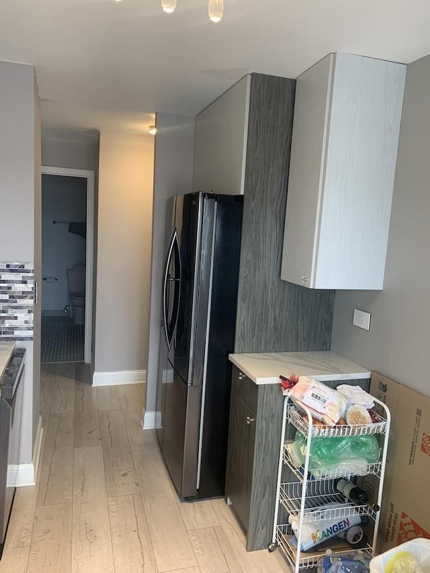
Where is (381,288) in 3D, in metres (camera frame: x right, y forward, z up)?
(0.84, 2.21, -0.01)

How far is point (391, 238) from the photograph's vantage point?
7.11ft

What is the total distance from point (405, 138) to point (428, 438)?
4.48ft

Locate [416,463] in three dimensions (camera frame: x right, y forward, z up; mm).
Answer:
(886, 1930, -776)

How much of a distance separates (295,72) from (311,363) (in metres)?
1.53

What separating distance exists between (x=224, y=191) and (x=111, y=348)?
2.33 meters

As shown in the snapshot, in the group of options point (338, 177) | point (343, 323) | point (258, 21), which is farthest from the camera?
point (343, 323)

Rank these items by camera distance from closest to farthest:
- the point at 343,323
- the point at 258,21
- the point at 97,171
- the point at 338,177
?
the point at 258,21, the point at 338,177, the point at 343,323, the point at 97,171

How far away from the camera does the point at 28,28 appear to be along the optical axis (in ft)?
6.23

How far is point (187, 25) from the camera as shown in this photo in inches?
70.2

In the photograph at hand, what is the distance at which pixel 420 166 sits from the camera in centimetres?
198

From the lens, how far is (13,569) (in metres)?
2.00

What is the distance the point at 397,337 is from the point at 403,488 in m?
0.68

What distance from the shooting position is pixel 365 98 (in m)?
2.06

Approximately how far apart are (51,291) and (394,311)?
20.4 feet

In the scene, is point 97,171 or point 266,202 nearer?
point 266,202

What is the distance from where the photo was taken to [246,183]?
2.38m

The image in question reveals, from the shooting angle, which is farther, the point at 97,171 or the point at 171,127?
the point at 97,171

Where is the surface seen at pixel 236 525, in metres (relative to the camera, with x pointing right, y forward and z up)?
(0.11, 2.38, -1.29)

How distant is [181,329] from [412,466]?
135cm

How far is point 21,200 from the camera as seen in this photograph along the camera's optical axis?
2.44m

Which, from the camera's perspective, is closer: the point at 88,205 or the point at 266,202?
the point at 266,202

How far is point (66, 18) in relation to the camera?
1.78 m
